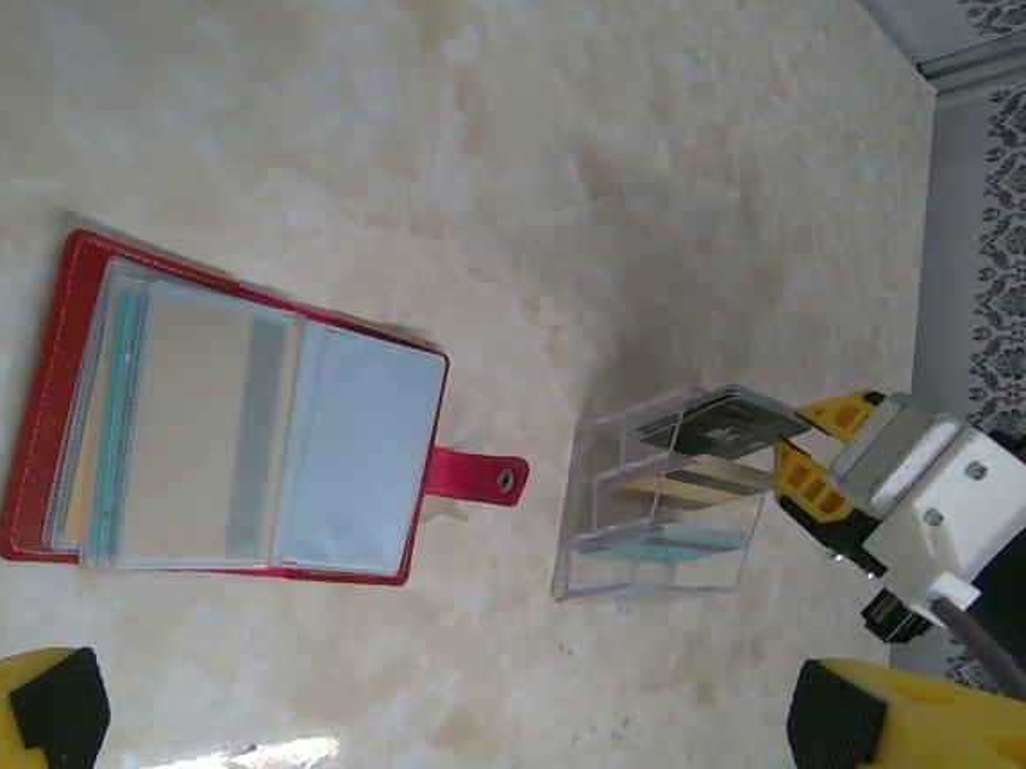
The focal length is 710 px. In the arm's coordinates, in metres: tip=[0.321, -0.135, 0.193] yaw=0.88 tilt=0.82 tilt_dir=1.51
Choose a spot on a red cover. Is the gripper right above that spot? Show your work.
Red cover: at (456, 474)
Where the gripper would land: (100, 532)
Offset right in the image ≈ 0.149 m
Offset up in the image ≈ 0.013 m
Image right, in the arm's axes = (cos(yaw), sin(yaw)) = (cos(0.88), sin(0.88)) = (0.637, 0.771)
Image up, in the arm's axes = (-sin(yaw), cos(yaw)) = (-0.771, 0.637)
Move = offset right × image right + offset up × image up = 0.149 × (0.637, 0.771) + 0.013 × (-0.771, 0.637) = (0.085, 0.123) m
Target = tip + move = (0.321, -0.135) + (0.085, 0.123) = (0.406, -0.012) m
Distance to move = √(0.085² + 0.123²) = 0.150 m
Lined up (within 0.02 m)? 0.150 ≥ 0.02, so no
